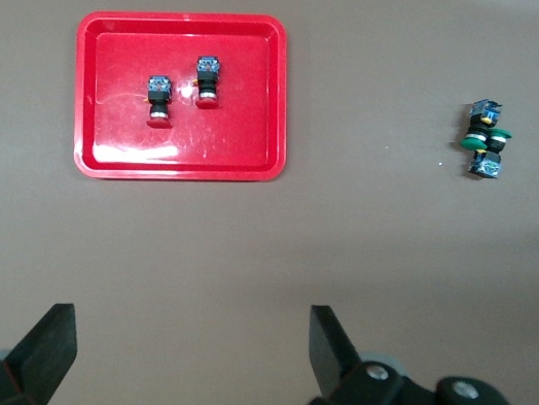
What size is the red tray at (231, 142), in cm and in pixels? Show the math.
Actual size ≈ 33.0 cm
Edge pixels: (76, 94), (285, 98)
Apparent size = sqrt((285 - 76)^2 + (98 - 94)^2) = 209 px
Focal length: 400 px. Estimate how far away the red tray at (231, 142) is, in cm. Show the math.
Distance from the camera = focal length * actual size / apparent size = 400 * 33.0 / 209 = 63.2 cm
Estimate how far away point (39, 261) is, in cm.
64.1
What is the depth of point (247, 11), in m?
0.668
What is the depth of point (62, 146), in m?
0.649
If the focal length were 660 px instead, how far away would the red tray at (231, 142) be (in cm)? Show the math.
Distance from the camera = focal length * actual size / apparent size = 660 * 33.0 / 209 = 104.2 cm
